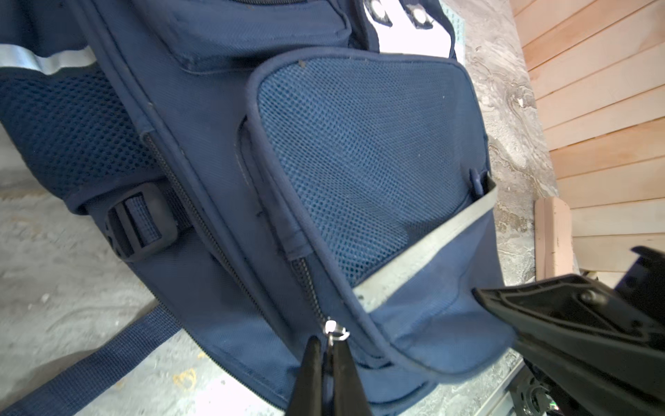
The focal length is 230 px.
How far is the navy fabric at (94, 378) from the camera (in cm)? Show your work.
Actual span ~ 2.4 cm
Edges: (82, 359), (103, 391)
Span in the image = sqrt((103 - 82)**2 + (391 - 359)**2) = 38 px
Depth = focal length * actual span / span in the image = 230 * 2.4 / 38 = 14.5 cm
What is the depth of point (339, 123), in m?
0.100
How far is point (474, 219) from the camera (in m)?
0.145
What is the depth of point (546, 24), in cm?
51.4
